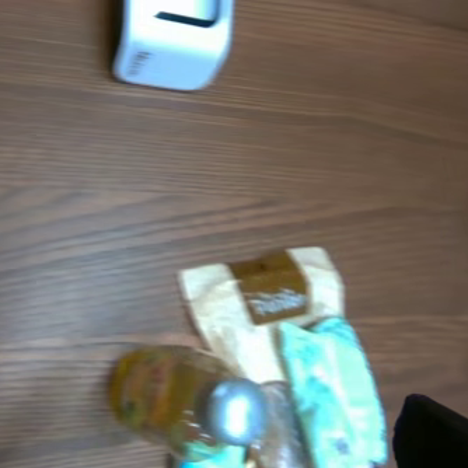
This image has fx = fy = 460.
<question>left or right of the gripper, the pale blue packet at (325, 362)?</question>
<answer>right</answer>
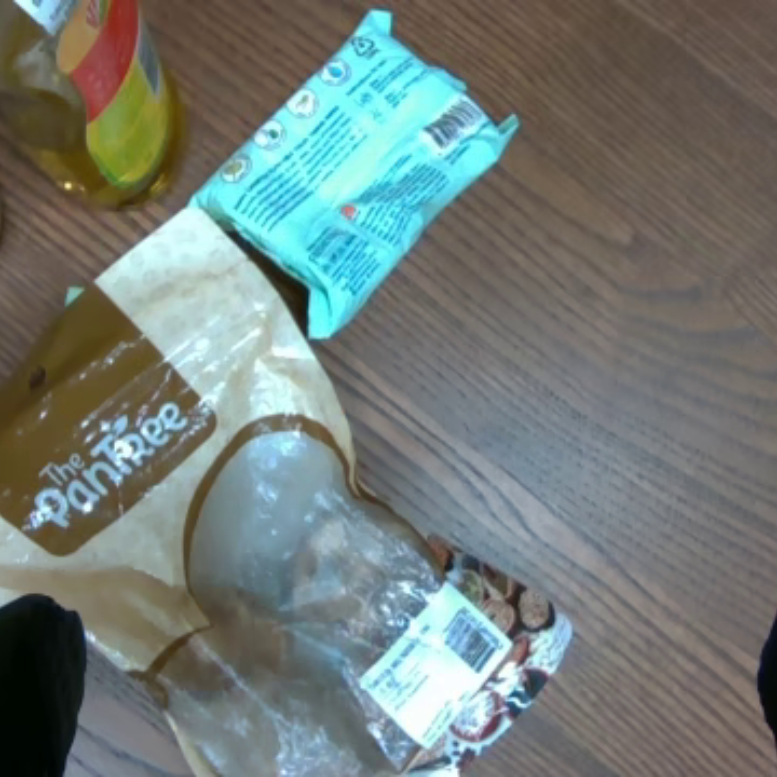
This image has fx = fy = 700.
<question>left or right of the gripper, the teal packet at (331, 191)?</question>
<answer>left</answer>
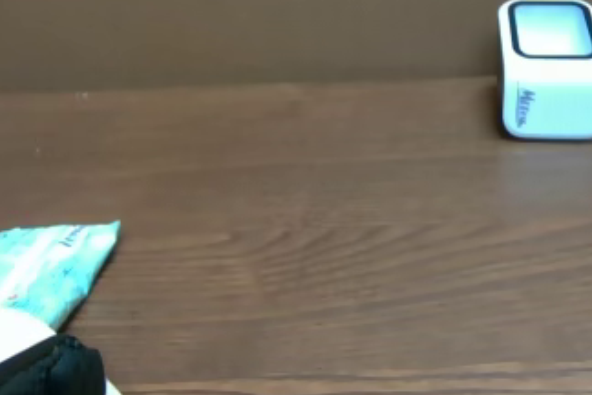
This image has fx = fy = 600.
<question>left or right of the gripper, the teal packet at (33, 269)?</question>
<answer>left</answer>
